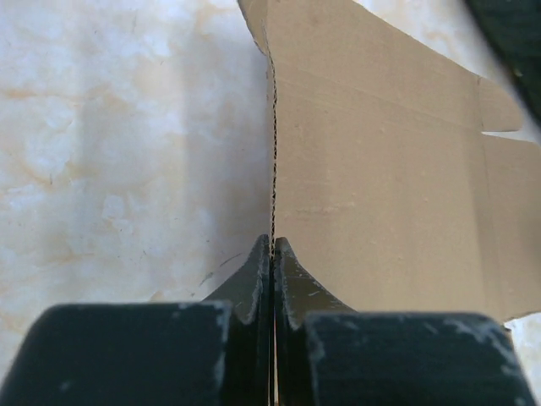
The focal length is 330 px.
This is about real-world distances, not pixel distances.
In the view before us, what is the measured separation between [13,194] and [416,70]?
1.037ft

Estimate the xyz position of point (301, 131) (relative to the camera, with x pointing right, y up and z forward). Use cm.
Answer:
(1.7, 4.6, 21.0)

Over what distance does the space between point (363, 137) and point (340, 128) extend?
0.91 inches

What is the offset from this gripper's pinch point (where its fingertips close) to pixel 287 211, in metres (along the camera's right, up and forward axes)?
(0.007, 0.014, 0.045)

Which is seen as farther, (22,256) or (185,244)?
(185,244)

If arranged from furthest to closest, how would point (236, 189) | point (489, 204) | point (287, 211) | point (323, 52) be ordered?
point (489, 204)
point (236, 189)
point (323, 52)
point (287, 211)

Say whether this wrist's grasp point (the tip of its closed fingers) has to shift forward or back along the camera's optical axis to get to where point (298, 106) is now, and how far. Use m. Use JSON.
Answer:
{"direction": "forward", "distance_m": 0.063}

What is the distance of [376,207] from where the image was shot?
0.794 feet

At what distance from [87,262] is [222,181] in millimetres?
110

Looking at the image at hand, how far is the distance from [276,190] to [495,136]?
28.4 centimetres

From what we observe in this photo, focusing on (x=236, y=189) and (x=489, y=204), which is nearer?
(x=236, y=189)

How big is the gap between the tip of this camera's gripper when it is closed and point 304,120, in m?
0.099

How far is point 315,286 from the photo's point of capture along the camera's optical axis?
0.092m

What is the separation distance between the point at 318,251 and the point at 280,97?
9.8cm

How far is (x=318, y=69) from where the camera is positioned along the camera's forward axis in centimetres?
22.6

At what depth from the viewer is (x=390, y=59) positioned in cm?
26.9

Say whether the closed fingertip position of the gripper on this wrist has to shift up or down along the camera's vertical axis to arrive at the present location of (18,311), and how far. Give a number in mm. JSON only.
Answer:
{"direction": "down", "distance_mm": 45}

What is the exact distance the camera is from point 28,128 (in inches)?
8.22

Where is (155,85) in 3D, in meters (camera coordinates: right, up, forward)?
(-0.090, 0.090, 0.249)

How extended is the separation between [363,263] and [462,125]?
19.0 centimetres

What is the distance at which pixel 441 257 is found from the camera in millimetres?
277

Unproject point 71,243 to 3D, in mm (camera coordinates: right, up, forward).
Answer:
(-131, -25, 210)

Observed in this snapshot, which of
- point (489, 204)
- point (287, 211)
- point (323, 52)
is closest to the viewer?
point (287, 211)

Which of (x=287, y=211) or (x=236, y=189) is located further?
(x=236, y=189)

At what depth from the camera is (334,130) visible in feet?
0.747

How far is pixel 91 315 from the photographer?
3.3cm

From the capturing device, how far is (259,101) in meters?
0.288
